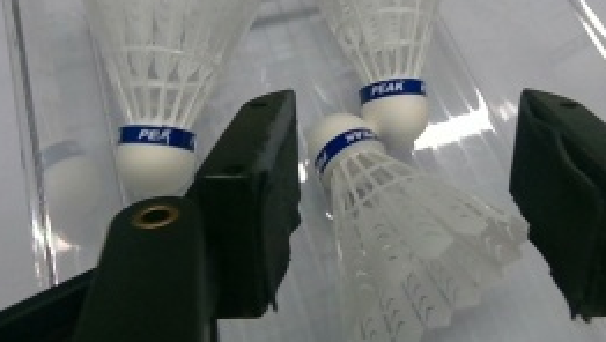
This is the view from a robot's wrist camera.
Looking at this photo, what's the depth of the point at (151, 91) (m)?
Roughly 0.172 m from the viewpoint.
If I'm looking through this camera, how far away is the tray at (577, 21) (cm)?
23.3 cm or so.
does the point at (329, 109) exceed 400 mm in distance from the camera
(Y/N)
N.
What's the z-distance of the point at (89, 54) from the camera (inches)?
Depth: 8.8 in.
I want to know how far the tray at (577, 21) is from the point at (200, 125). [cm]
Just about 18.8 cm.
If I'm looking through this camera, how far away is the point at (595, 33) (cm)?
23.0 cm from the camera.
